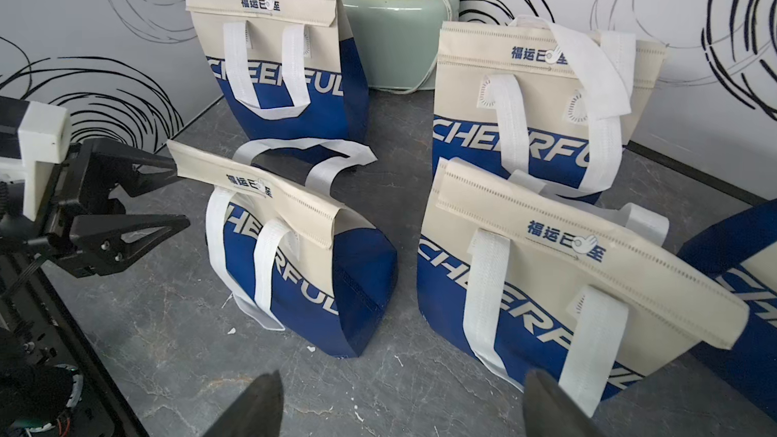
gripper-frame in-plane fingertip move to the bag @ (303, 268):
left: 8.5 cm / down: 9.6 cm
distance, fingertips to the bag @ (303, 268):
21.2 cm
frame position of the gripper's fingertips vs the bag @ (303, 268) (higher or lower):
lower
